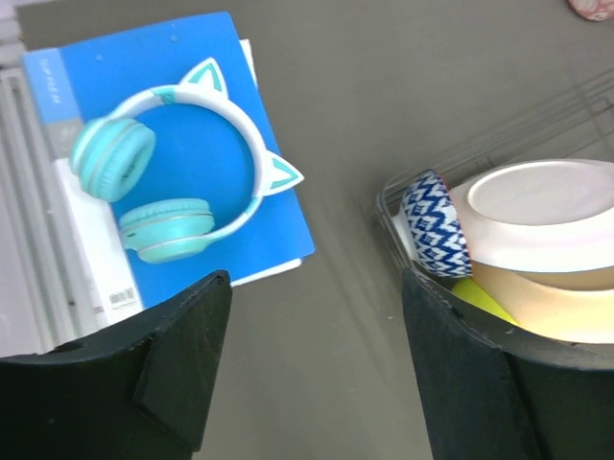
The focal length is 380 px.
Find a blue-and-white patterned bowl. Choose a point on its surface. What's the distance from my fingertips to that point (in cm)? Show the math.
Where the fingertips would meet: at (314, 278), depth ~ 14.9 cm
Blue-and-white patterned bowl: at (436, 232), depth ~ 34.0 cm
Ahead = object depth - fingertip depth = 34.0 - 14.9 = 19.1 cm
Right of the fingertips ~ 11.2 cm
Down from the fingertips ~ -1.8 cm
Distance = sqrt(ahead**2 + right**2 + down**2) = sqrt(19.1**2 + 11.2**2 + (-1.8)**2) = 22.2 cm
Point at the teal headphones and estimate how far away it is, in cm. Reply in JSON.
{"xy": [113, 146], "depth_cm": 34.8}
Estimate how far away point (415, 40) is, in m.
0.491
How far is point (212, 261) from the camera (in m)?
0.423
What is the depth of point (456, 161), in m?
0.480
